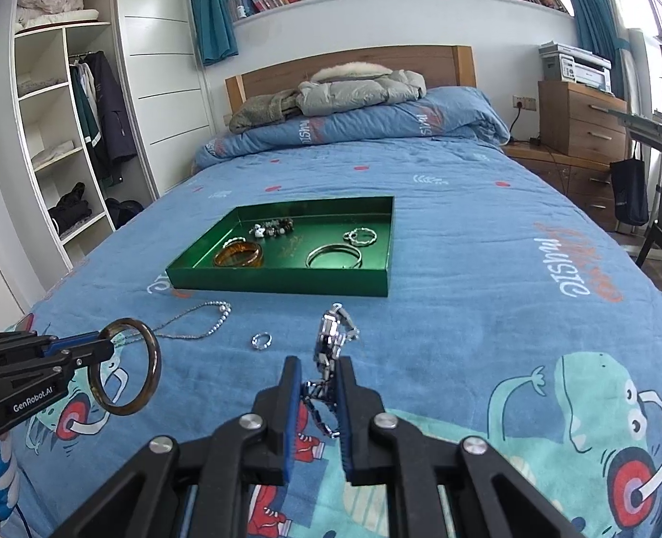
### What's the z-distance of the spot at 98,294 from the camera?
approximately 0.427 m

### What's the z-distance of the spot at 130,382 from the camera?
approximately 0.251 m

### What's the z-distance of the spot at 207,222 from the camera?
approximately 0.600 m

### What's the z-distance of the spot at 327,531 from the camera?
approximately 0.128 m

